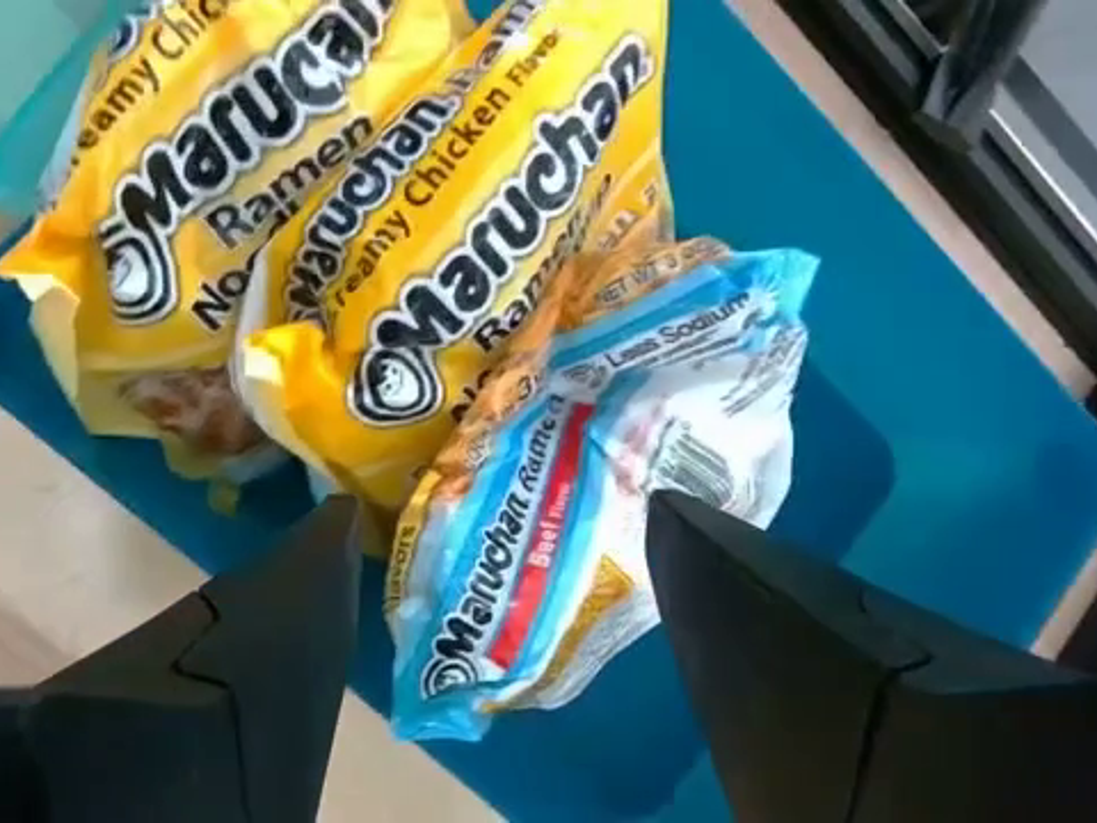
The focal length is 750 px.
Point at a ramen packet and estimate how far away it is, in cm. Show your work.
Pixel: (503, 181)
Edge pixels: (380, 131), (543, 292)
Size in pixels = √((543 - 380)² + (292 - 131)²) = 229 px
Real size ≈ 4.5 cm
Distance = focal length · real size / size in pixels = 750 · 4.5 / 229 = 14.7 cm
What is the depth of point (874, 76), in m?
0.258
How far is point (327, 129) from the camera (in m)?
0.142
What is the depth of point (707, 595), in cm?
9.3
